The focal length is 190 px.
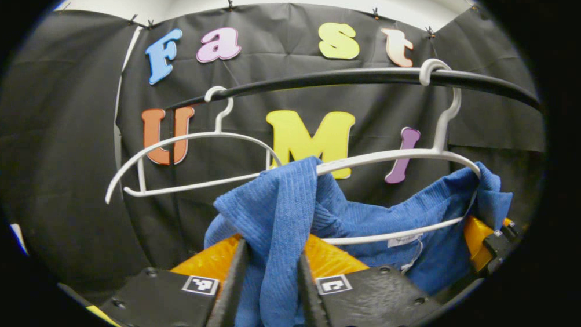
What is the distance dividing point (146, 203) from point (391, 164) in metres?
1.15

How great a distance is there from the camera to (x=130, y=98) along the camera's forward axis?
621mm

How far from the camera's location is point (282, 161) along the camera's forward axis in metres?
0.66

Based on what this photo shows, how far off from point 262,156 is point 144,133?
1.978ft

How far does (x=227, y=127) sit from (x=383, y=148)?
23.10 inches

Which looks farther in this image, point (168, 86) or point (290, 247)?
point (168, 86)

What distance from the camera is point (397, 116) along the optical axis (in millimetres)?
598

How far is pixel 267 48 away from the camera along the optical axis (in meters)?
0.60

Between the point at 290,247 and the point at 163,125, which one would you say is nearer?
the point at 290,247

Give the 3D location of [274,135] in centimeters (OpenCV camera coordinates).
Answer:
(-5.4, -11.0, 64.5)

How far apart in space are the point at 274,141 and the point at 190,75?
49.3 cm

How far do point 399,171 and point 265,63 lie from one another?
2.301 ft

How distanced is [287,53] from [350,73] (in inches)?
24.11

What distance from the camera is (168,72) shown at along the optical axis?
0.60 metres

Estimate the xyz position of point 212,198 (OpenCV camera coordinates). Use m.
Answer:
(-0.314, 0.168, 0.701)

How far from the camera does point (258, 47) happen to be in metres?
0.59

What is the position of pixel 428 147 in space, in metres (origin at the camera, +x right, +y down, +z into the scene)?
(0.574, -0.060, 0.605)

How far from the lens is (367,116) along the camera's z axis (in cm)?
61.4

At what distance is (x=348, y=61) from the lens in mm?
599

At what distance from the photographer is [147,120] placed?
655 millimetres
